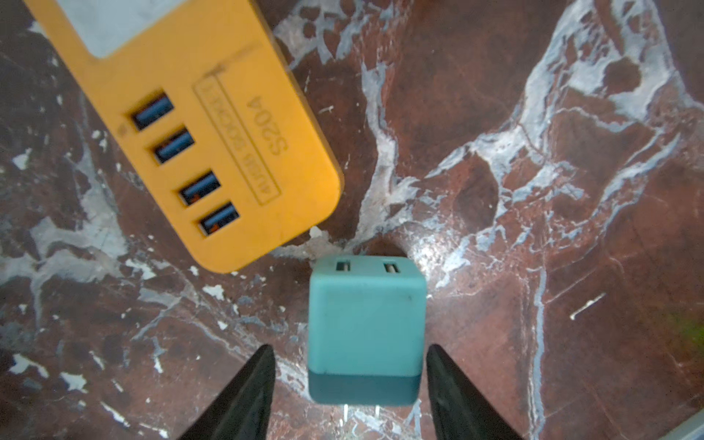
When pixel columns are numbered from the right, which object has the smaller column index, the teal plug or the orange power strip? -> The teal plug
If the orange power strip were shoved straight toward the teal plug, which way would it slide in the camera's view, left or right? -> Right
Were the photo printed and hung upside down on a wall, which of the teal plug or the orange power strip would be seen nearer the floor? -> The orange power strip
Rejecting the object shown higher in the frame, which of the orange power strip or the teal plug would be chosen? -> The teal plug
